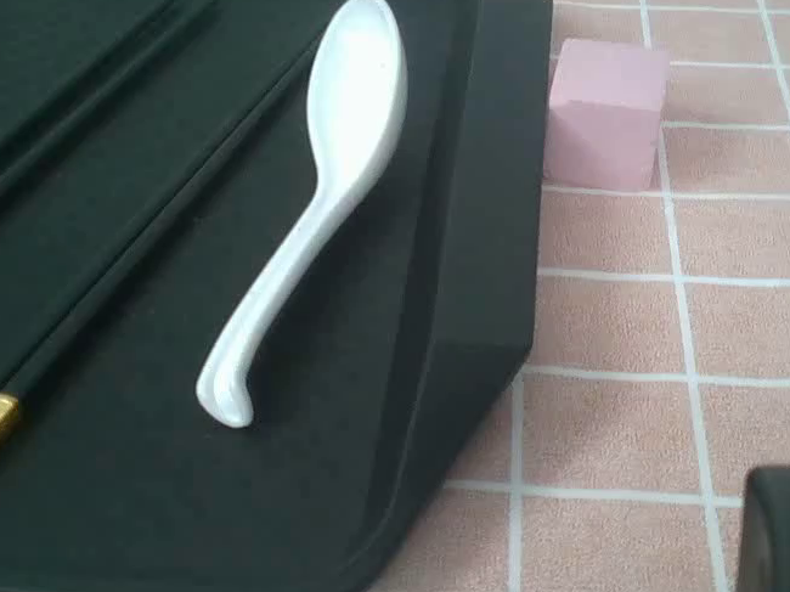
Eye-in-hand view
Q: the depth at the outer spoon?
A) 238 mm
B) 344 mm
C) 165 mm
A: B
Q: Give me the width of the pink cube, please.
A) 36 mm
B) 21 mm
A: A
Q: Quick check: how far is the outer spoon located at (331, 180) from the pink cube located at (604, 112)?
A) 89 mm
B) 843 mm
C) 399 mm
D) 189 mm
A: A
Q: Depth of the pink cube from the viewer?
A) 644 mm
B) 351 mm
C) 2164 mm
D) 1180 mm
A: B
